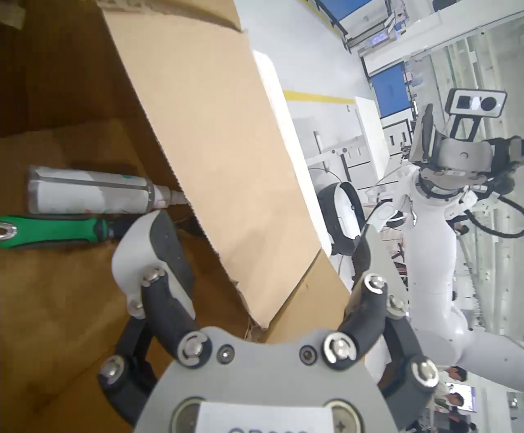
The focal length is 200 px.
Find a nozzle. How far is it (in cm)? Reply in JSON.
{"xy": [88, 194], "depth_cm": 16.1}
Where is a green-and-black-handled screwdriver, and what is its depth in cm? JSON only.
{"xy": [53, 231], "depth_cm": 15.2}
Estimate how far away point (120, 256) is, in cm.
8.0
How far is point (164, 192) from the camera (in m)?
0.217
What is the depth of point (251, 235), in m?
0.150
